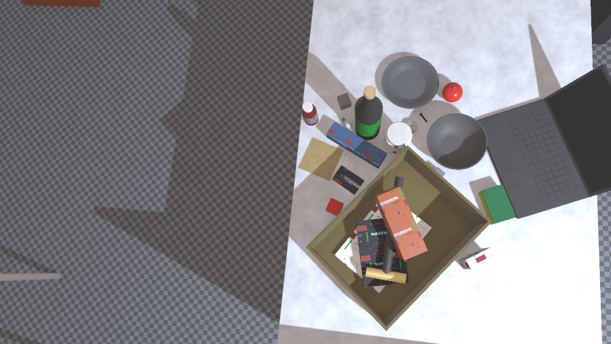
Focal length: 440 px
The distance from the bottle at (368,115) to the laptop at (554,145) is two feet.
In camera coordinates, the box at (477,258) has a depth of four feet.
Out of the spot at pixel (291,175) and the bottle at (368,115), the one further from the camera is the spot at pixel (291,175).
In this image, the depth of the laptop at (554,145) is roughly four feet.
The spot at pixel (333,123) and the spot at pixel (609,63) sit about five feet from each other.
